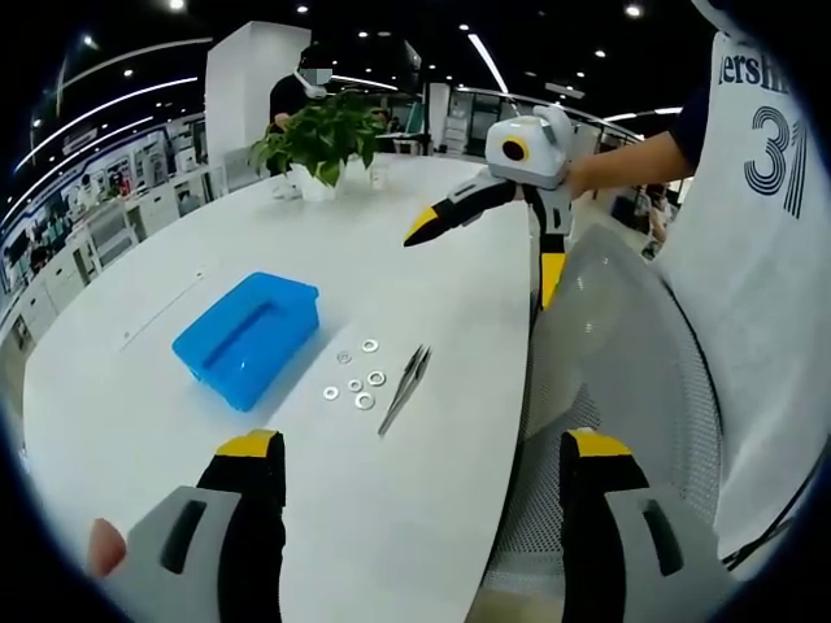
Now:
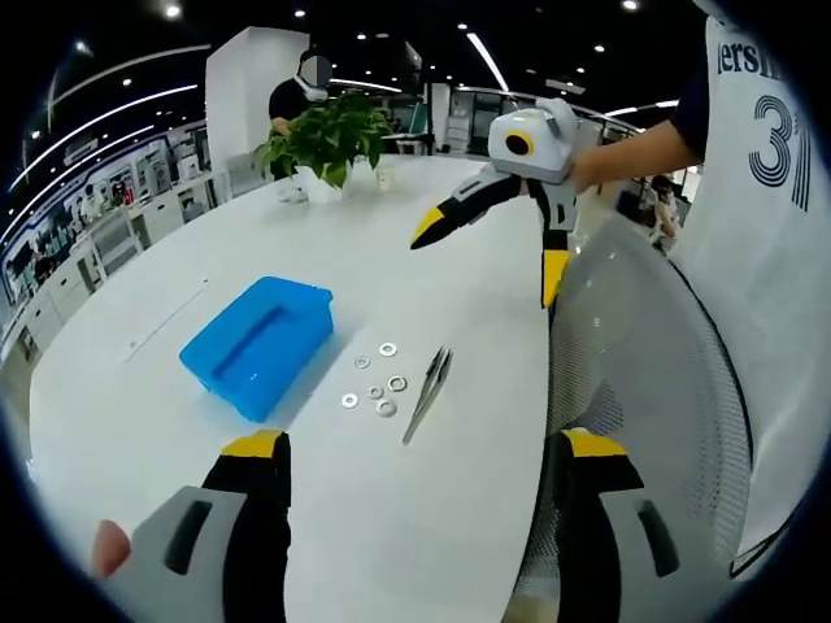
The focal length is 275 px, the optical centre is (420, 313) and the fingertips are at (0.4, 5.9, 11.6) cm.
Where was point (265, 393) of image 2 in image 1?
[252, 384]
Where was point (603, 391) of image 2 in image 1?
[581, 395]
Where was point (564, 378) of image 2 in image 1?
[542, 381]
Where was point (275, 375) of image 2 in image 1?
[262, 367]
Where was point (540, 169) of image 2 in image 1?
[535, 175]
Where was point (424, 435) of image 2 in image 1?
[402, 429]
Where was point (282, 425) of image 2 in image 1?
[267, 415]
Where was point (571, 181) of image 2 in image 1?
[566, 187]
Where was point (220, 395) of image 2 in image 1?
[209, 384]
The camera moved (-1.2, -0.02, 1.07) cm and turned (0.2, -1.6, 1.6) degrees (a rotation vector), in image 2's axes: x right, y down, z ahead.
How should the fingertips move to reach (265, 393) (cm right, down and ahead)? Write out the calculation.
In image 1: (252, 384)
Lens distortion: too large to triangulate
Depth: about 22.1 cm
Right of the camera: about -14.6 cm
Down from the camera: about 7.6 cm
From the fingertips = (right, down, depth) - fingertips = (-14.6, 7.6, 22.1) - (0.4, 5.9, 11.6) = (-15.0, 1.7, 10.5) cm
Between the fingers? no
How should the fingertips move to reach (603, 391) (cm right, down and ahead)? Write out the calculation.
In image 1: (581, 395)
Lens distortion: too large to triangulate
Depth: about 24.9 cm
Right of the camera: about 20.4 cm
Down from the camera: about 8.7 cm
From the fingertips = (right, down, depth) - fingertips = (20.4, 8.7, 24.9) - (0.4, 5.9, 11.6) = (20.0, 2.8, 13.3) cm
Between the fingers? no
